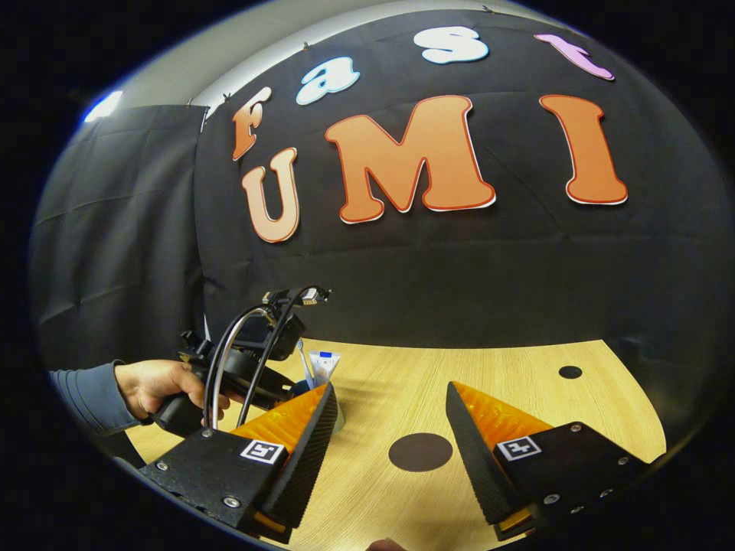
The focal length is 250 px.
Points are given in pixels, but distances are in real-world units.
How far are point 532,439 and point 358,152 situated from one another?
0.633 m

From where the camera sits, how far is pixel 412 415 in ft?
1.261

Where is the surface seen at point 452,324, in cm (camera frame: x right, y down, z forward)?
(21.0, 13.6, 56.9)

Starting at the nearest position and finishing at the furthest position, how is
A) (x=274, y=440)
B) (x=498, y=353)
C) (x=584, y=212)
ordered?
(x=274, y=440) → (x=584, y=212) → (x=498, y=353)

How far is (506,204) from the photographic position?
41.1 centimetres

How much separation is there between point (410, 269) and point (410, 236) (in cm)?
8.9

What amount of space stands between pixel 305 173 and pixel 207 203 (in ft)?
1.883

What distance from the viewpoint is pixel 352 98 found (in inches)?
19.35

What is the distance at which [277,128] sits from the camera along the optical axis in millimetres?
645

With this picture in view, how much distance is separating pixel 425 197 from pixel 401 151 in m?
0.135

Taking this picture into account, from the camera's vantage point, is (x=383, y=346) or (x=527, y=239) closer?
(x=527, y=239)

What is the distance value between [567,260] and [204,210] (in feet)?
4.150

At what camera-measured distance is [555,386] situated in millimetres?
328

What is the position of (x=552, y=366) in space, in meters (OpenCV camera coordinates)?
(0.400, 0.226, 0.387)

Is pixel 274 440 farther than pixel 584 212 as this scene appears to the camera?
No

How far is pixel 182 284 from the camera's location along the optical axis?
0.862 metres

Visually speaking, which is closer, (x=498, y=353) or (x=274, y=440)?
(x=274, y=440)

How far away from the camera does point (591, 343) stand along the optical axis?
1.284ft

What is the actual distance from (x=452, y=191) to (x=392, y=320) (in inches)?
15.83

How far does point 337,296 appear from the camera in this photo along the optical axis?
0.716 m

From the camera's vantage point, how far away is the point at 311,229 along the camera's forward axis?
679 millimetres

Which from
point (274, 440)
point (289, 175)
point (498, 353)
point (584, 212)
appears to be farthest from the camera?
point (289, 175)

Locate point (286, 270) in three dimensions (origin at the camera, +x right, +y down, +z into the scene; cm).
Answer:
(-27.0, -2.0, 78.7)
